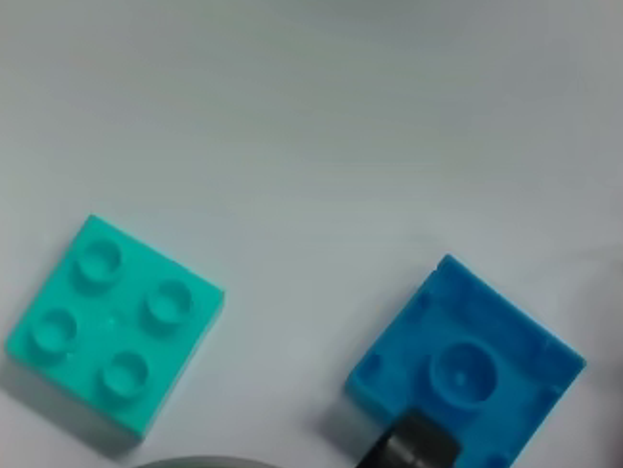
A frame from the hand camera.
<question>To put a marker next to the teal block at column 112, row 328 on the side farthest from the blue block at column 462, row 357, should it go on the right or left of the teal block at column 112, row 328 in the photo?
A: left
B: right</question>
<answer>A: left</answer>
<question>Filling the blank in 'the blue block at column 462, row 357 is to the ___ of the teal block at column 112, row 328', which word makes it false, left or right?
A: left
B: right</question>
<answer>A: left</answer>
